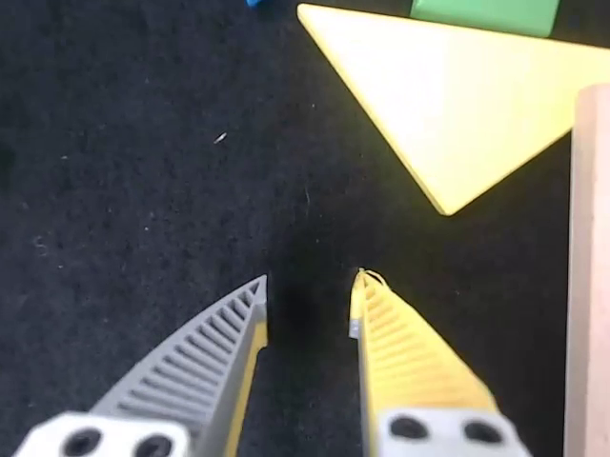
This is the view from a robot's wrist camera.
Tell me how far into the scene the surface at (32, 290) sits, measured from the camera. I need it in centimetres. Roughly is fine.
13 centimetres

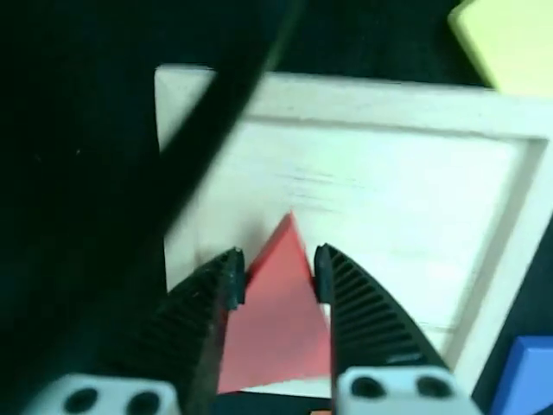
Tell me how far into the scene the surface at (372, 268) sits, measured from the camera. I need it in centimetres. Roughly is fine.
15 centimetres

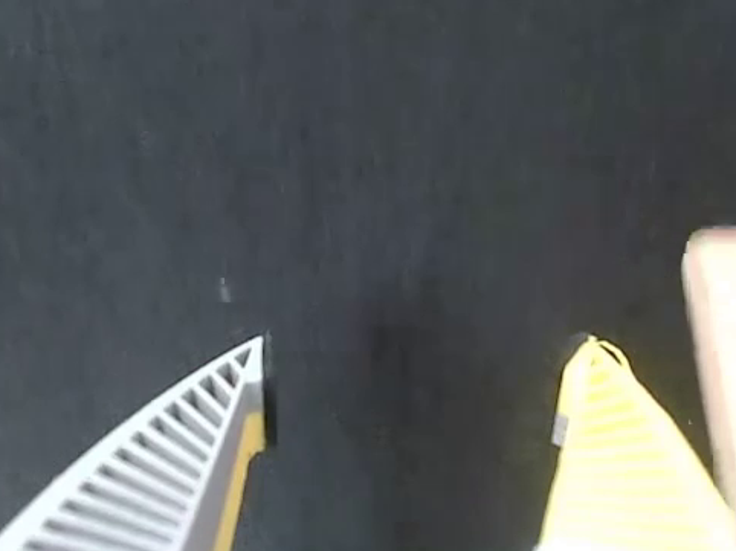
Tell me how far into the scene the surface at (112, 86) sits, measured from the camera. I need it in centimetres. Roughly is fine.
18 centimetres

